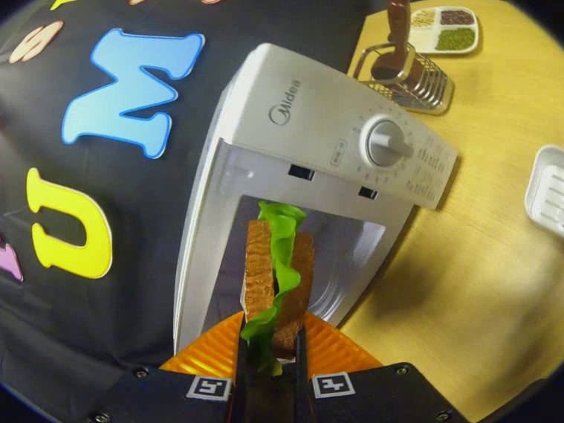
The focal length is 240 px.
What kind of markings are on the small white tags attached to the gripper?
Black-and-white square patterns
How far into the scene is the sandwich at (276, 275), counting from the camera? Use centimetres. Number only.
11.2
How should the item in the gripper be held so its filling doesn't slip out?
Gently, keeping the layers together
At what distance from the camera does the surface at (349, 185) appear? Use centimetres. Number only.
20.8
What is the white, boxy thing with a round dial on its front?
It is a Midea microwave oven.
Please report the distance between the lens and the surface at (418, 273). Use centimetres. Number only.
25.0
